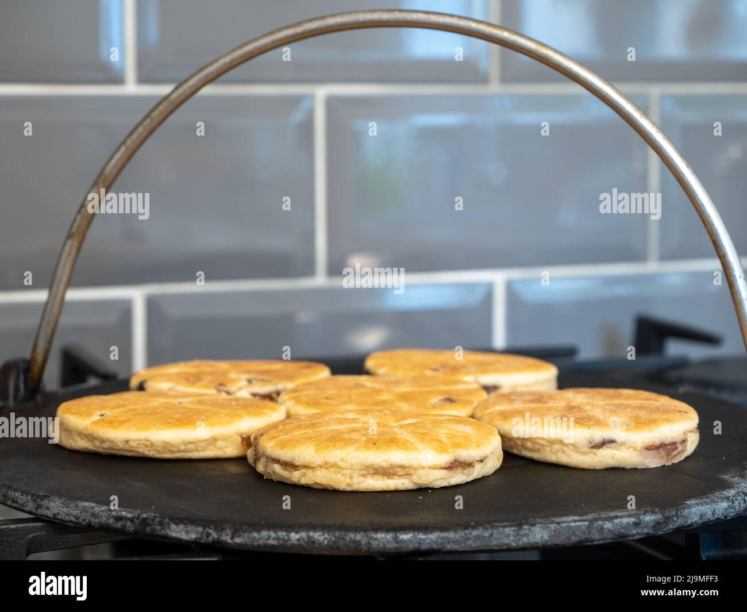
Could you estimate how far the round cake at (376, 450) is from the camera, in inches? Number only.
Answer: 16.3
